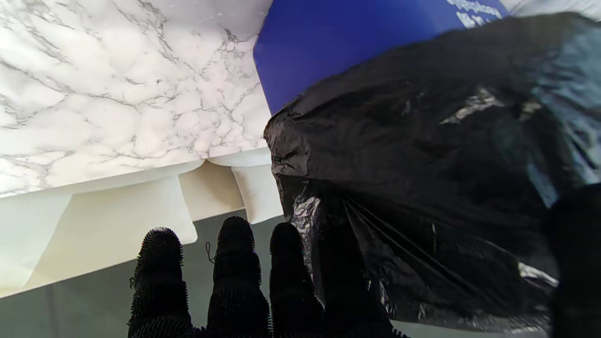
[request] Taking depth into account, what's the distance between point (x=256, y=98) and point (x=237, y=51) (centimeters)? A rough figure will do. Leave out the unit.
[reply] 9
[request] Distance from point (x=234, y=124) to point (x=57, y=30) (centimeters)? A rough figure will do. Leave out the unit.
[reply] 23
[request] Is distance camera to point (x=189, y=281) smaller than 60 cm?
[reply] yep
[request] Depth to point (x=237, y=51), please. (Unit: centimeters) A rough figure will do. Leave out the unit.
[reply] 25
